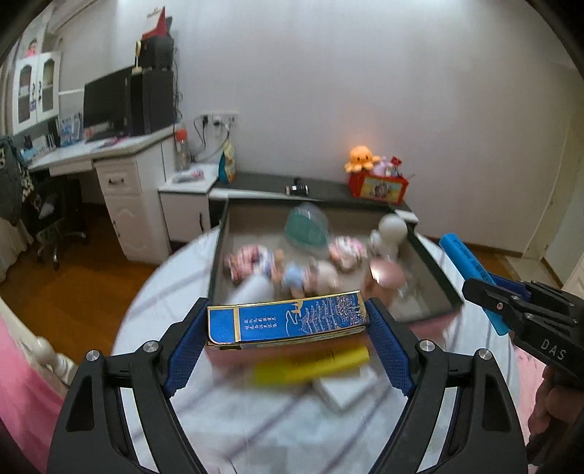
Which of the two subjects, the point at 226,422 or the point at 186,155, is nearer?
the point at 226,422

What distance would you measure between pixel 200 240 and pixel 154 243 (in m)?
0.978

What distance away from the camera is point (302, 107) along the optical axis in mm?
1143

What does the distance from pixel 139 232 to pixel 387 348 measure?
1.303 m

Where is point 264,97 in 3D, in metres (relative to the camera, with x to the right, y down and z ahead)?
(-0.129, -0.822, 1.109)

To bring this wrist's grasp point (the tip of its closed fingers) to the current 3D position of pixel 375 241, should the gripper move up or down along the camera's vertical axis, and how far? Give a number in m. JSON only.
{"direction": "up", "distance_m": 0.032}

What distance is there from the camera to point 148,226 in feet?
3.394

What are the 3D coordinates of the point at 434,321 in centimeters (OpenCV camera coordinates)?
(15.5, 8.5, 18.8)

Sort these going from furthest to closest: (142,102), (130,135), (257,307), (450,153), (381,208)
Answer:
(450,153)
(130,135)
(142,102)
(381,208)
(257,307)

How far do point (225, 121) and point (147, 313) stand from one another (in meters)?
1.282

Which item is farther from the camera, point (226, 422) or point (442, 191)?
point (442, 191)

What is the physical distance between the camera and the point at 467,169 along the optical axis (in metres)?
1.258

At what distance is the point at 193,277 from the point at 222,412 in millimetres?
170

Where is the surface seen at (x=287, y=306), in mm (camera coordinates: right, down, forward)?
(0, 32, 104)

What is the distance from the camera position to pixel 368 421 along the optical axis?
14.5 centimetres

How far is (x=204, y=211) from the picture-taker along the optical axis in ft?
3.729

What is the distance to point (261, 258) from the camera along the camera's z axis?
0.272m

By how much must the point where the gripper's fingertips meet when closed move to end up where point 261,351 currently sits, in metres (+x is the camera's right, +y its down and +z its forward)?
(-0.020, 0.057, 0.037)

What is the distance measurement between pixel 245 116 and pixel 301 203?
1.101 m

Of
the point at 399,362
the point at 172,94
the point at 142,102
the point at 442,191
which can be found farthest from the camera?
the point at 442,191

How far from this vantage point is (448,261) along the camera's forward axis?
0.341 metres

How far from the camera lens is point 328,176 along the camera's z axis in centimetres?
139.3

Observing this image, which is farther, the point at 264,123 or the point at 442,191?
the point at 442,191

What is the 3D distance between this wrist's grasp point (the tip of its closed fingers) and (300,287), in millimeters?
119

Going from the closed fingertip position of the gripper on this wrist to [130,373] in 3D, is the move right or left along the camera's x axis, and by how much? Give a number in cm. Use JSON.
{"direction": "left", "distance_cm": 5.1}

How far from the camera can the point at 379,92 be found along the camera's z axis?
104.5 centimetres

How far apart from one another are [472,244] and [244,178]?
2.161m
